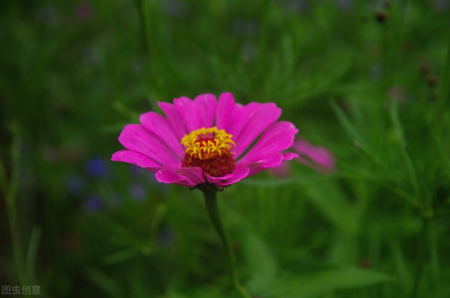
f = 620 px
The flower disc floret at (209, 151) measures 1.9 cm across.
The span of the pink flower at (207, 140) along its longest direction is 6.1 cm.
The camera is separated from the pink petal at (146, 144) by 19.2 cm.
